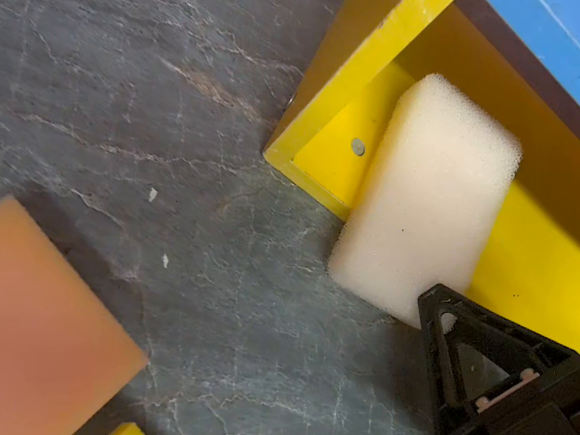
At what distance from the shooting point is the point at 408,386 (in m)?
0.258

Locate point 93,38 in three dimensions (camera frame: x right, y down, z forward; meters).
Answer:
(-0.089, -0.075, 0.238)

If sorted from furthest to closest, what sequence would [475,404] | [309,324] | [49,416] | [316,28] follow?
[316,28] → [309,324] → [475,404] → [49,416]

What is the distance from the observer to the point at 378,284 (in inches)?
9.62

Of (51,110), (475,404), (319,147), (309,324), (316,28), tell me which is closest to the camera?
(475,404)

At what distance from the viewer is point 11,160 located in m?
0.204

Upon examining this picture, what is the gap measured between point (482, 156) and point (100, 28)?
203 mm

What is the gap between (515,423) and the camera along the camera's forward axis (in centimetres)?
17.0

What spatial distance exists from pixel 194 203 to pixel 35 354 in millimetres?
98

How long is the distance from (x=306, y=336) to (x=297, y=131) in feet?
0.308

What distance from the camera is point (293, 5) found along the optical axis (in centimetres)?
30.7

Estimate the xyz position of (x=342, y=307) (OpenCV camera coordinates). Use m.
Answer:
(0.029, 0.046, 0.255)

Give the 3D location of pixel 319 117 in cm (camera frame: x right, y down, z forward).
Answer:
(1.4, -4.1, 22.4)

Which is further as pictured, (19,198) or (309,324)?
(309,324)

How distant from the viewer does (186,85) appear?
25.3 cm

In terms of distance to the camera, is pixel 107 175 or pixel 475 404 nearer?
pixel 475 404

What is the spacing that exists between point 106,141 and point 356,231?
0.405ft

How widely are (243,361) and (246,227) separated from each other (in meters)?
0.062

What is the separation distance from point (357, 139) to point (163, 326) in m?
0.146

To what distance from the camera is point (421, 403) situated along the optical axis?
0.259 m

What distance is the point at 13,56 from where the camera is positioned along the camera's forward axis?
8.57 inches

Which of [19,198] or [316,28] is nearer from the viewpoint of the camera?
[19,198]

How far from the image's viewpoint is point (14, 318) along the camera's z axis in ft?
0.519
